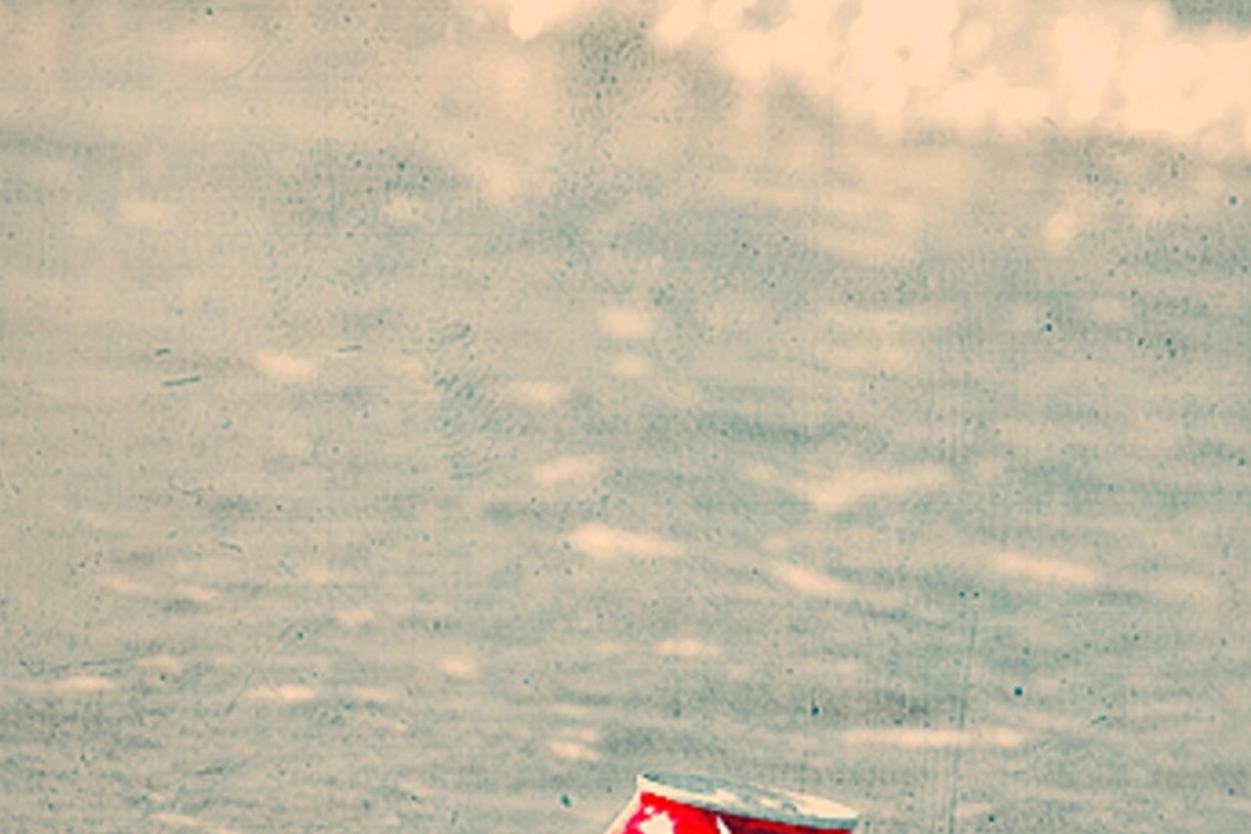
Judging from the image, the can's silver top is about fifty-four millimetres long.
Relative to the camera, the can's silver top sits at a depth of eight hundred thirteen millimetres.
